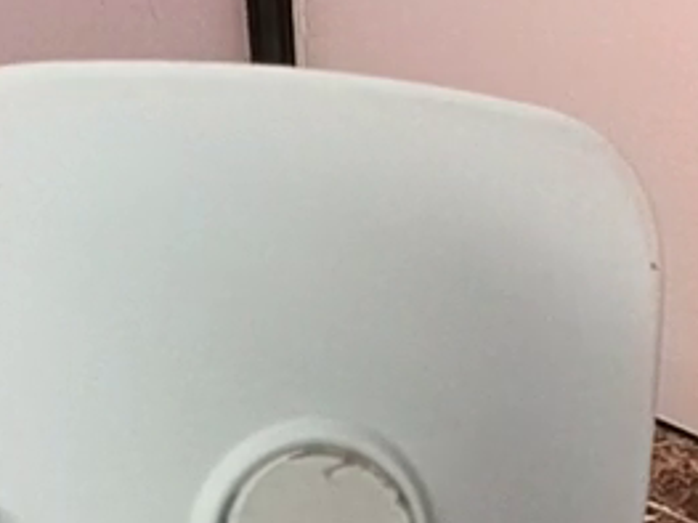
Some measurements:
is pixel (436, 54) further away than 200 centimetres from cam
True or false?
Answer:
False.
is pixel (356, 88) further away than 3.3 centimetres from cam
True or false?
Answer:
True.
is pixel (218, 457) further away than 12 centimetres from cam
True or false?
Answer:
False.
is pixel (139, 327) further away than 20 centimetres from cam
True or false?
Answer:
False.
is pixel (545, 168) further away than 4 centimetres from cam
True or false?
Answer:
True.
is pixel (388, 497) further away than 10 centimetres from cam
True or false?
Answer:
False.
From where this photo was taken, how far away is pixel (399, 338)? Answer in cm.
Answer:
7.3
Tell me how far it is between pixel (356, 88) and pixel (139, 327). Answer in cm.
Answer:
2.7
